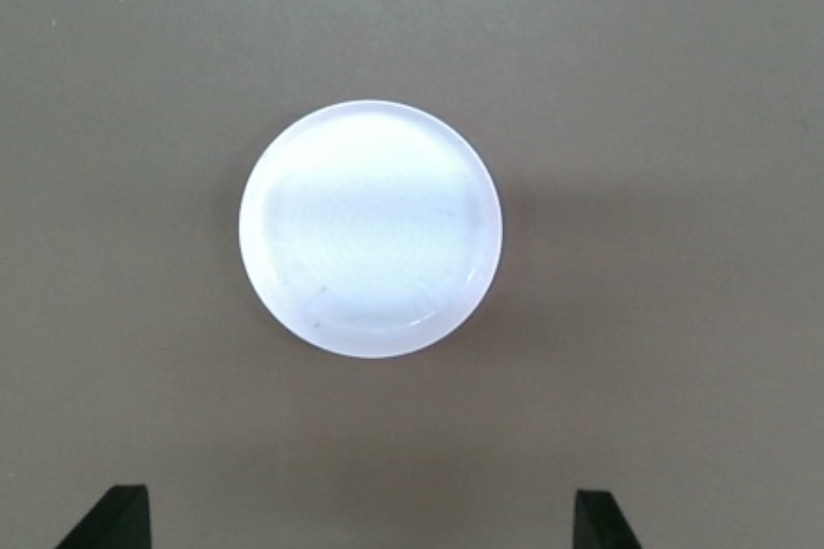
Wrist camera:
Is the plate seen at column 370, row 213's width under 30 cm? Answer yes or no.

Yes.

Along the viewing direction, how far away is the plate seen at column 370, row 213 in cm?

52.1

